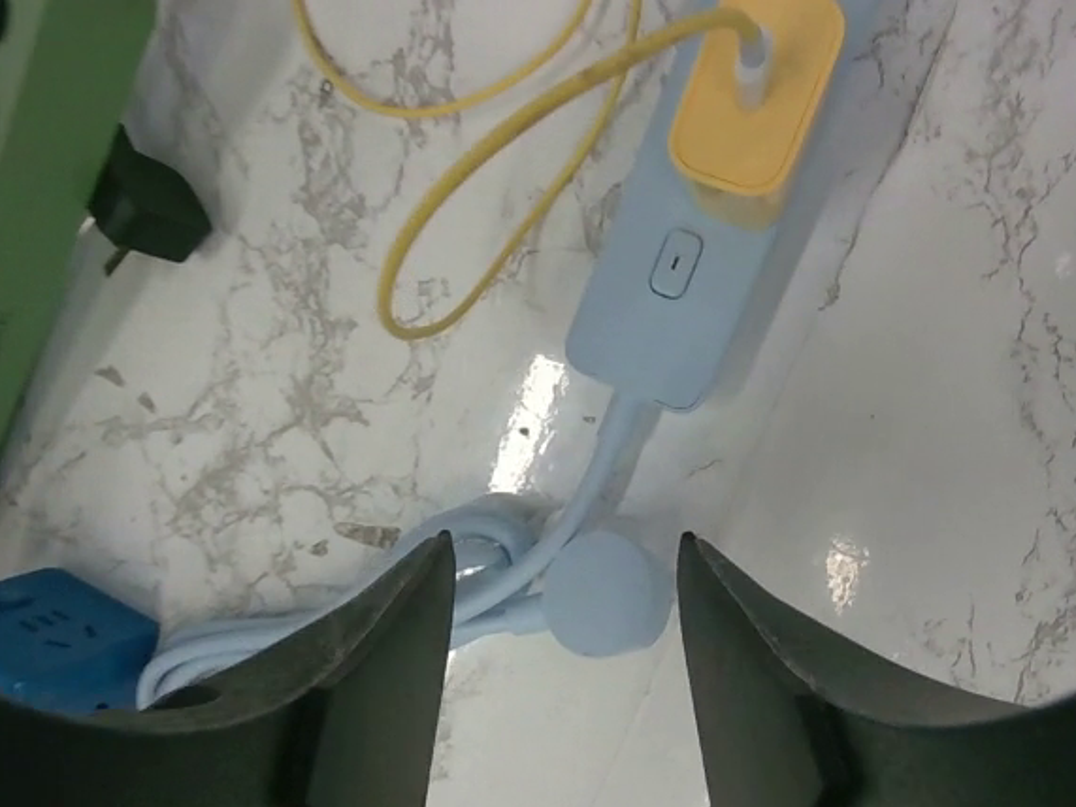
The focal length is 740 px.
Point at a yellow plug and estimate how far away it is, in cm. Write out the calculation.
Pixel: (737, 146)
Edge pixels: (689, 77), (813, 123)
Apparent span = √((813 - 689)² + (123 - 77)²) = 132 px
True span ≈ 2.8 cm
Depth = focal length × true span / apparent span = 740 × 2.8 / 132 = 15.7 cm
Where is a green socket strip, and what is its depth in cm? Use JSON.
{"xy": [55, 61], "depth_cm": 20.8}
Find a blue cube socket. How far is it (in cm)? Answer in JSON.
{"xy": [59, 645], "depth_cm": 26.4}
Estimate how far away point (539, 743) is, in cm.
25.9
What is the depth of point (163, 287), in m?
0.279
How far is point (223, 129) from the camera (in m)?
0.265
